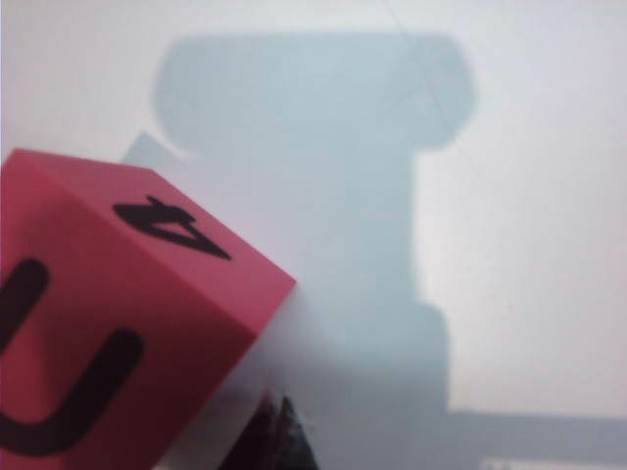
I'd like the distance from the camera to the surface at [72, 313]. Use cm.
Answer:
I'd estimate 7.5cm.
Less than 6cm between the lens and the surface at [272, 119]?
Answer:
no
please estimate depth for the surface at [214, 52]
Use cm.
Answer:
12.1cm or so.
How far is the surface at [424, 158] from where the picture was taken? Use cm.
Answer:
11.8cm.
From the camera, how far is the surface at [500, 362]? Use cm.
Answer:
12.0cm, roughly.
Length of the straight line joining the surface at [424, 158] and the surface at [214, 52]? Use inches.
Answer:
Estimated: 2.5in.
